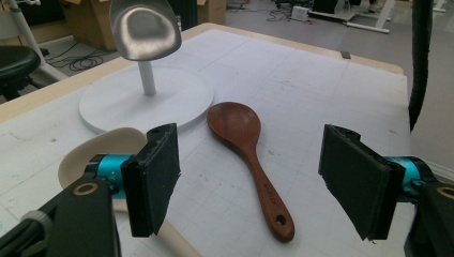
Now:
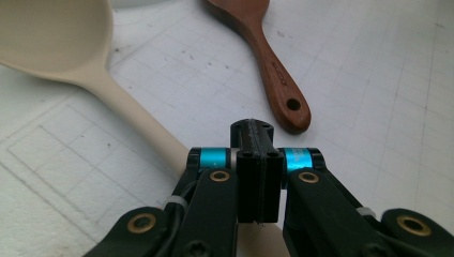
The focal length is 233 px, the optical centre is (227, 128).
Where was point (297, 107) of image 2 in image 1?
[283, 222]
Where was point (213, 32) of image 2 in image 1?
[221, 156]
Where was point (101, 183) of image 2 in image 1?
out of view
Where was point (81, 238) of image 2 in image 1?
out of view
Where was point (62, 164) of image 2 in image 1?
out of view
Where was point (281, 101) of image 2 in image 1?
[272, 217]
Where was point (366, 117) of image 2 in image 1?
[338, 222]
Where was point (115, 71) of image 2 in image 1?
hidden
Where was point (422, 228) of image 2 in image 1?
on the gripper
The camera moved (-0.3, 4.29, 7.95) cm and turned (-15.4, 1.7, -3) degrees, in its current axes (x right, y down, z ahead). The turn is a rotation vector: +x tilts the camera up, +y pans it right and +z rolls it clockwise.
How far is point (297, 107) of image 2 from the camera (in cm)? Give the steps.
Same point in image 1: (283, 222)
Lens distortion: small
Without the rotation = (283, 222) rotated by (15.4, -1.7, 3) degrees = (269, 157)
Shift in y = 157 - 107 = 50 px
Pixels from centre = 157 - 128 = 29 px
Depth = (focal length * move down - pixels from centre * move ahead) / shift = (233 * 4.29 - 29 * 7.95) / 50 = (999.57 - 230.55) / 50 = 769.02 / 50 = 15.4 cm
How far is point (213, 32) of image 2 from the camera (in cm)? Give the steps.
Same point in image 1: (221, 156)
Lens distortion: small
Without the rotation = (221, 156) rotated by (15.4, -1.7, 3) degrees = (214, 92)
Shift in y = 92 - 32 = 60 px
Pixels from centre = 92 - 128 = -36 px
Depth = (focal length * move down - pixels from centre * move ahead) / shift = (233 * 4.29 - (-36) * 7.95) / 60 = (999.57 - (-286.2)) / 60 = 1285.77 / 60 = 21.4 cm
